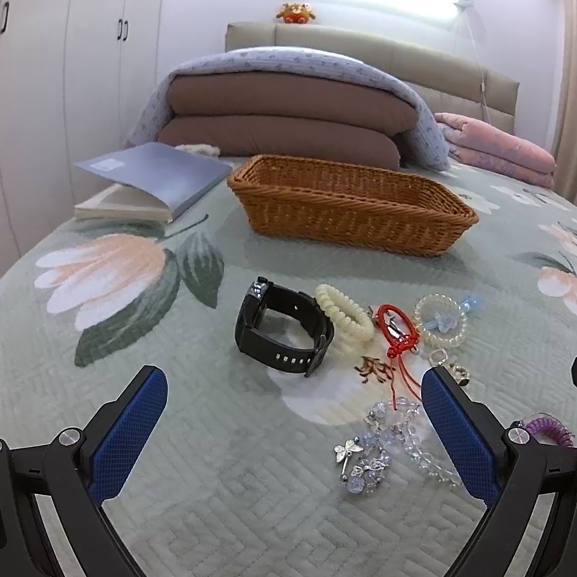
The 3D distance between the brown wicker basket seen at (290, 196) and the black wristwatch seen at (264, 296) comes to 13.1 centimetres.
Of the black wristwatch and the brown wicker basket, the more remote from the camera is the brown wicker basket.
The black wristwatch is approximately 5.9 centimetres in width.
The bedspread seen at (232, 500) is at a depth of 12.4 centimetres.
